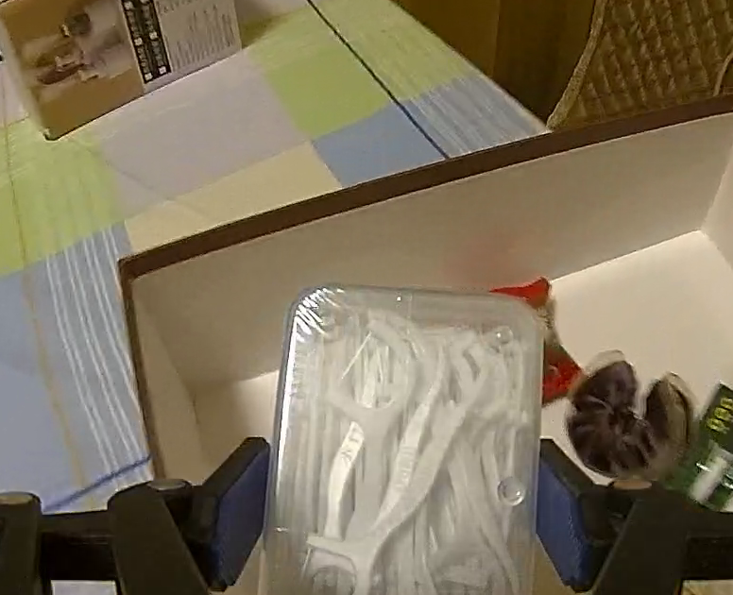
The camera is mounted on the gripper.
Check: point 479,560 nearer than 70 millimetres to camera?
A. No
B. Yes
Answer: A. No
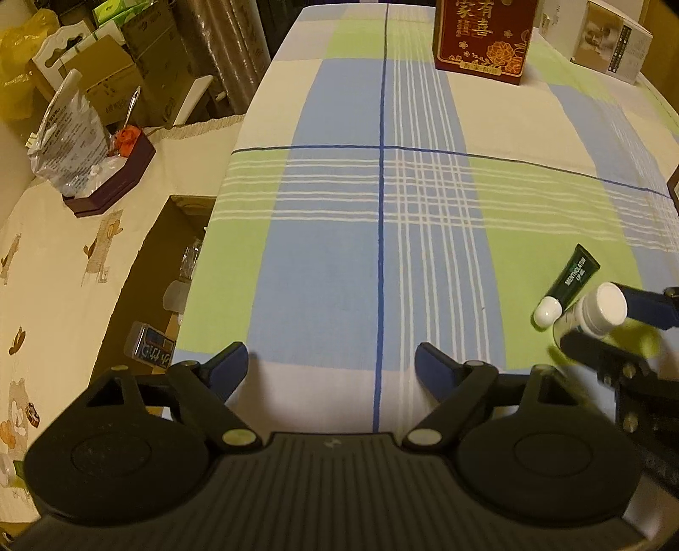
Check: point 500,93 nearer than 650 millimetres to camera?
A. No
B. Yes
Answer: B. Yes
